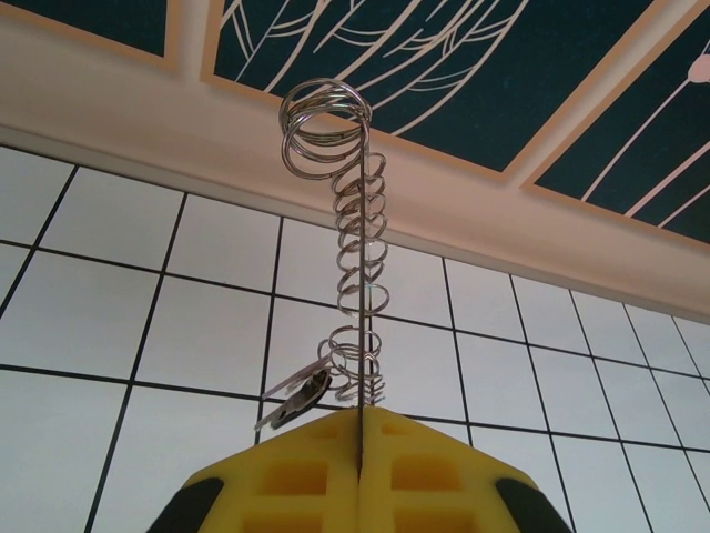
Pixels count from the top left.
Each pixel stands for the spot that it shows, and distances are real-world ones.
Q1. Say how far the spot at (570,391) is from the spot at (435,453).
A1. 49.6 cm

Q2. Which would the camera see as farther away: the spot at (570,391) or the spot at (323,474)?
A2. The spot at (570,391)

Q3. Am I right that the spot at (154,265) is closer to the camera than the spot at (435,453), or not?
A3. No

Q4. Distance to the spot at (527,174) exceeds distance to the spot at (260,310) by how much?
A4. 7.8 cm

Q5. does the camera sit more than 28 cm from the spot at (691,119)
A5. Yes

Q6. What is the direct line distance between the spot at (323,474) and the spot at (527,174)?
A6. 47.6 cm

